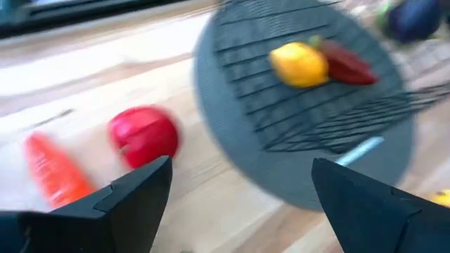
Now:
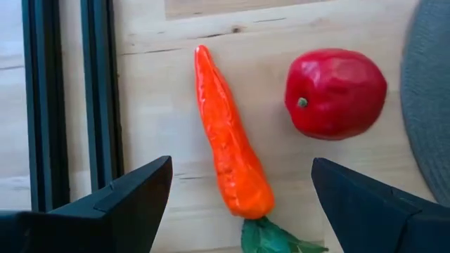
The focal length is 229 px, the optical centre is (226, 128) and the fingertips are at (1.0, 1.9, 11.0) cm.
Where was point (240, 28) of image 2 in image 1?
[68, 110]
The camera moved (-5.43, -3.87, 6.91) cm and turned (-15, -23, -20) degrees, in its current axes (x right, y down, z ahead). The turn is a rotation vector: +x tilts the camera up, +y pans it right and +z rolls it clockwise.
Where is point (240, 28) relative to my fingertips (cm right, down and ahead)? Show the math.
In image 1: (68, 110)
Lens distortion: small
Corrected for the turn = (68, 110) rotated by (15, 23, 20) degrees = (194, 21)
Disparity in x = 194 - 240 = -46 px
Pixels from centre = 194 - 226 = -32 px
Depth = (focal length * move right - pixels from centre * move ahead) / disparity = (229 * (-5.43) - (-32) * 6.91) / (-46) = (-1243.47 - (-221.12)) / (-46) = -1022.35 / (-46) = 22.2 cm
Right of the camera = (x - centre x) * depth / focal length = (240 - 226) * 22.2 / 229 = 1.4 cm
Down from the camera = (y - centre y) * depth / focal length = (28 - 128) * 22.2 / 229 = -9.7 cm
From the fingertips = (right, down, depth) - fingertips = (1.4, -9.7, 22.2) - (1.0, 1.9, 11.0) = (0.4, -11.6, 11.2) cm
If I closed now, would that point be between the fingertips? no
